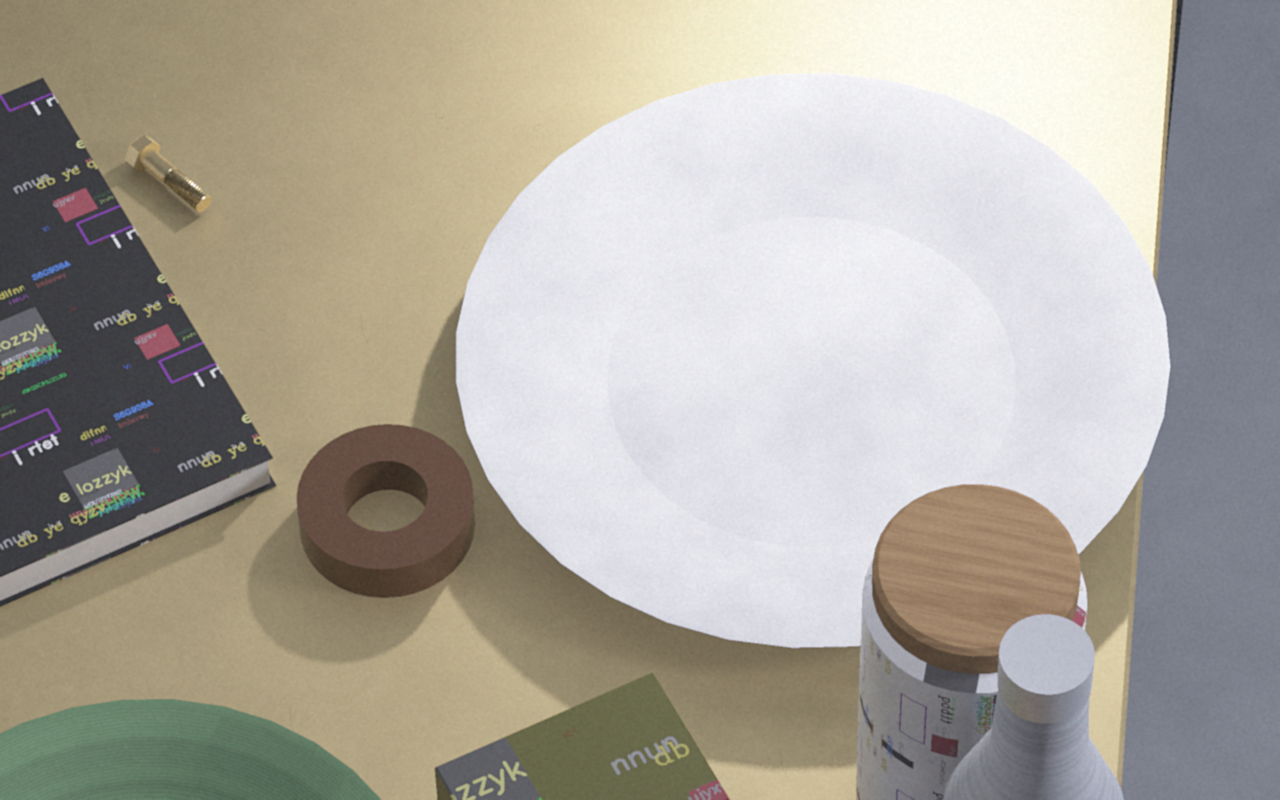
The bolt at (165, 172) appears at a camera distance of 2.05 m.
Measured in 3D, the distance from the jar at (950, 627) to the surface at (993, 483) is 0.22 m.
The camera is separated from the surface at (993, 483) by 1.97 m.
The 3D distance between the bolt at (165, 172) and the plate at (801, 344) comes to 0.26 m.
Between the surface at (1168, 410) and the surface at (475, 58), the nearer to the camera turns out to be the surface at (475, 58).
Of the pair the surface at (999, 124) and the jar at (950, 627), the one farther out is the surface at (999, 124).
